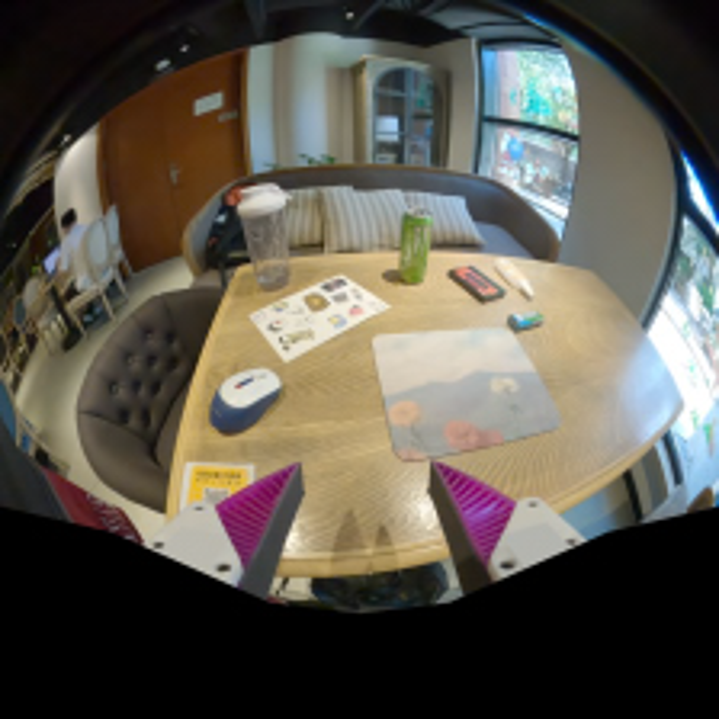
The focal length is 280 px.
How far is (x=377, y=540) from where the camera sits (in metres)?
0.241

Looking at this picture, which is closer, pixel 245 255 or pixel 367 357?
pixel 367 357

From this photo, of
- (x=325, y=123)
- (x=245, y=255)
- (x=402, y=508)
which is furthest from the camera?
(x=325, y=123)

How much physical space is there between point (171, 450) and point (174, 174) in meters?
3.010

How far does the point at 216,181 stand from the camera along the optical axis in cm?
223.0

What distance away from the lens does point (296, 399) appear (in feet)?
1.207

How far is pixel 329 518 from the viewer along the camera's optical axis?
0.259m

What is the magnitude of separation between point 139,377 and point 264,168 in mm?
2620

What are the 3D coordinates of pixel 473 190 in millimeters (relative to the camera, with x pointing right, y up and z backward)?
(674, 999, -1351)

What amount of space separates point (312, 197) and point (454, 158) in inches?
69.86

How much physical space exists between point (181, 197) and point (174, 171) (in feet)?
1.133

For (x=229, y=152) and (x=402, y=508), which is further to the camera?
(x=229, y=152)

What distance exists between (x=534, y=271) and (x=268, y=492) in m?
0.810

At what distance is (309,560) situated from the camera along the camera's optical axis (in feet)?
0.737

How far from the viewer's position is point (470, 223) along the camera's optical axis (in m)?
1.226

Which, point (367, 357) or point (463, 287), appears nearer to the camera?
point (367, 357)

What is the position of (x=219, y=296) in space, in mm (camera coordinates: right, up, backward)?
(-406, 179, -728)

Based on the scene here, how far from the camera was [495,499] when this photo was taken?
10.1cm

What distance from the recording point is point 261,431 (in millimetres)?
332

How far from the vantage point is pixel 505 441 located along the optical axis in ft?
1.030

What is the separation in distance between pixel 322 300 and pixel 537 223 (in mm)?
1319

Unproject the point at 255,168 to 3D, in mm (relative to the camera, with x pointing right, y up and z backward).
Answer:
(-1062, 1927, -2204)

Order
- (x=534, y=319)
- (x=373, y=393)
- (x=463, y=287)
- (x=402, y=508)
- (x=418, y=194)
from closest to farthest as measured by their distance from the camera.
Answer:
(x=402, y=508)
(x=373, y=393)
(x=534, y=319)
(x=463, y=287)
(x=418, y=194)
